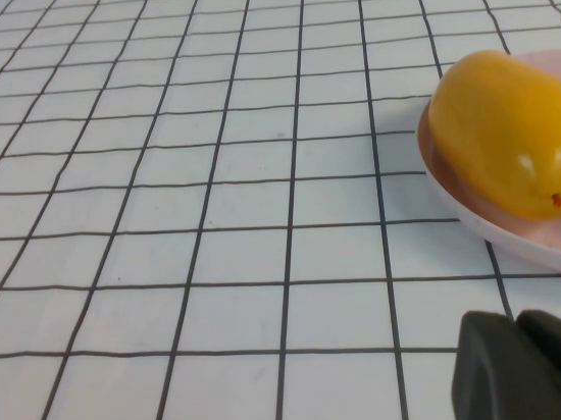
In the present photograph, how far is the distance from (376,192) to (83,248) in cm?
16.3

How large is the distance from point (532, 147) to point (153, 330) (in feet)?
0.61

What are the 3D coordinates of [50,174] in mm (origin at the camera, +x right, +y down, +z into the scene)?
(-146, -22, 392)

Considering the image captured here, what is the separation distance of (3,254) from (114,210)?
6.4 cm

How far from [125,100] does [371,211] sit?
220 mm

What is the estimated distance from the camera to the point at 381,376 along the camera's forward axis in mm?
249

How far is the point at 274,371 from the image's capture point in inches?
10.14

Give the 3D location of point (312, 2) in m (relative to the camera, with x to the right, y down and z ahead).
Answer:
(0.028, -0.180, 0.544)

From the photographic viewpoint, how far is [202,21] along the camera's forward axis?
1.778 ft

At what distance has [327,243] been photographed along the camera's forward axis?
0.31 metres

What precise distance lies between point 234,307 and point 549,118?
6.40 inches

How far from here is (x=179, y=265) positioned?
1.029 ft

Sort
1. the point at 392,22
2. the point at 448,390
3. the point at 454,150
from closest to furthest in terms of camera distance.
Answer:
the point at 448,390
the point at 454,150
the point at 392,22

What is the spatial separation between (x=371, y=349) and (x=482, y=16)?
1.056 ft

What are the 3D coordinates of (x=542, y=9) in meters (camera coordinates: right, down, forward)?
(0.196, -0.151, 0.475)

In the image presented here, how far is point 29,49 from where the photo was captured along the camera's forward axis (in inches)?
21.47

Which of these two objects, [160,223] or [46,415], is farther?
[160,223]

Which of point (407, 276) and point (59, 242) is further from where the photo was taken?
point (59, 242)

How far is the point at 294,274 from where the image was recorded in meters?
0.30

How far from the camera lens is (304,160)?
36.8cm

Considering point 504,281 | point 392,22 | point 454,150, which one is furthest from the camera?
point 392,22

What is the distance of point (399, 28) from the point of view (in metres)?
0.48

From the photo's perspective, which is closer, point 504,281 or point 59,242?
point 504,281
